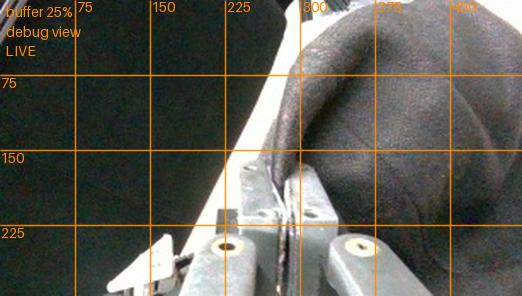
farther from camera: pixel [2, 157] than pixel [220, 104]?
No.
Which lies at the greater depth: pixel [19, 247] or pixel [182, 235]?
Pixel [182, 235] is the farther one.
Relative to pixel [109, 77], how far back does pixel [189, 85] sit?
Looks like 18.4 cm.
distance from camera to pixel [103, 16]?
It's 110.7 cm away.
